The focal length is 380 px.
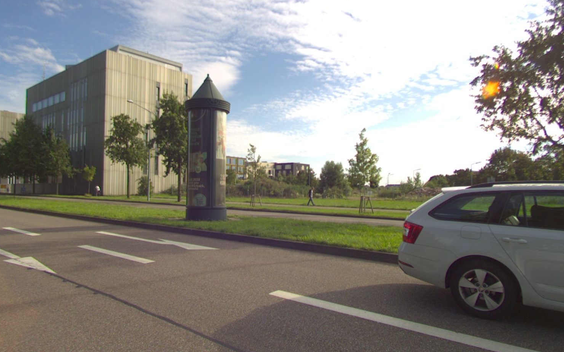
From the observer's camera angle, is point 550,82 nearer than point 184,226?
No

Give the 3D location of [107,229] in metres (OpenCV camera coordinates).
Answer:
(-5.86, 1.73, 12.30)

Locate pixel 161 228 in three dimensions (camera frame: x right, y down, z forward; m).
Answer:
(-3.80, 1.61, 11.69)

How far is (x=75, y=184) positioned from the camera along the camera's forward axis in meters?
65.7

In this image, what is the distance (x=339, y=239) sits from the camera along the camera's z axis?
28.5 ft

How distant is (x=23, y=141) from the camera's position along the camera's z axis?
188 feet

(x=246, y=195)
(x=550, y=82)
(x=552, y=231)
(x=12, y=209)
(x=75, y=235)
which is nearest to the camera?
(x=552, y=231)

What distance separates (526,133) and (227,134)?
16.8 meters

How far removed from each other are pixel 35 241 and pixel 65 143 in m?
54.1

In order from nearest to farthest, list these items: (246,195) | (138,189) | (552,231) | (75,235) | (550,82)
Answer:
(552,231) → (75,235) → (550,82) → (138,189) → (246,195)

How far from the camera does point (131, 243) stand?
9.28 m

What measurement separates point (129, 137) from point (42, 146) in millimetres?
32059

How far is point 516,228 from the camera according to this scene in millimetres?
4135

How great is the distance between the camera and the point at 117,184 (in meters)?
61.6

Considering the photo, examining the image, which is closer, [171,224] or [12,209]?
[171,224]

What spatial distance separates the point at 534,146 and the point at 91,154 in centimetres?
6189

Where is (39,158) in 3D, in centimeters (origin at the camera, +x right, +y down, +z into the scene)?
(-4107, -284, 6142)

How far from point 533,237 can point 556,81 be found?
17.5 meters

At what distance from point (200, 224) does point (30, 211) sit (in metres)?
13.4

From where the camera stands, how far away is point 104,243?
9.34m

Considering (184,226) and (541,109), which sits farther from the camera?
(541,109)

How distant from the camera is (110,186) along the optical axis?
60.6 meters

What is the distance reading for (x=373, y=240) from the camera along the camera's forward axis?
28.2ft
